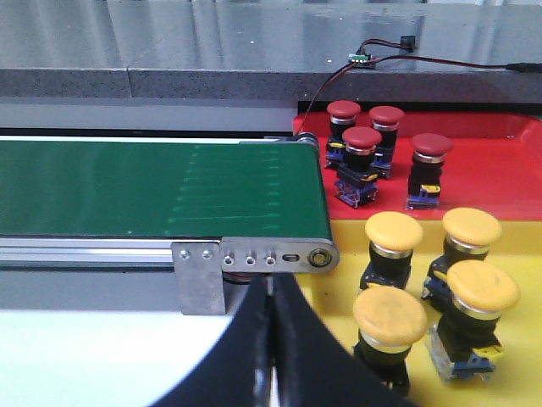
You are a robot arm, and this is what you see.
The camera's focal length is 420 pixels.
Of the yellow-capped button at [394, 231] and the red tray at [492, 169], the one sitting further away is the red tray.
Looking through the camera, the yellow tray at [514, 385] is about 0.266 m away.
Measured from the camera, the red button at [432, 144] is 0.394 m away.
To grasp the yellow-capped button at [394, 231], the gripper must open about 0.036 m.
